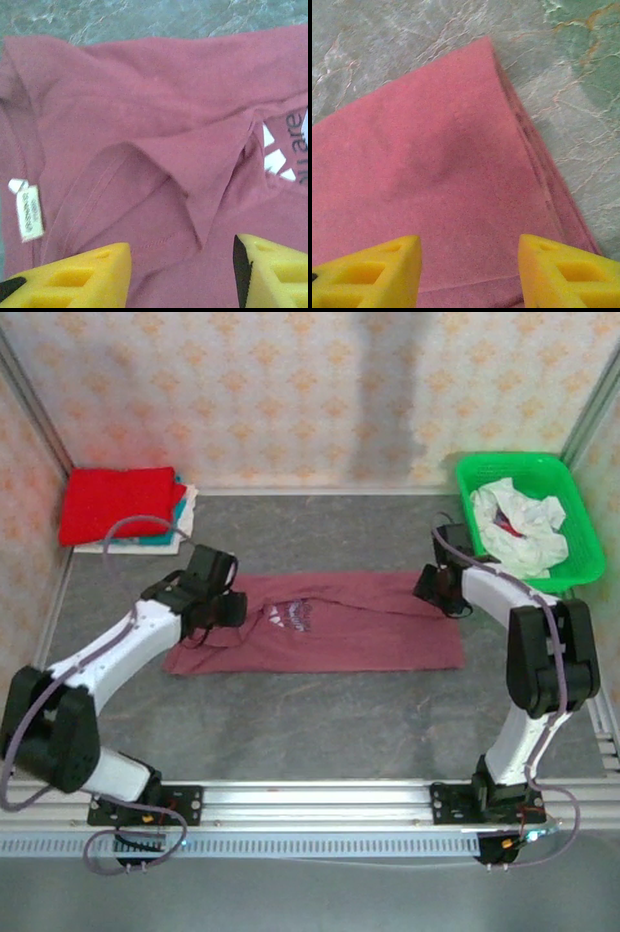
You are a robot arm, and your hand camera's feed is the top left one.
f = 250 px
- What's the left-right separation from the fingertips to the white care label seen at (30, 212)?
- left: 0.119 m
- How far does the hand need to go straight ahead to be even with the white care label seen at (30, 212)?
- 0.087 m
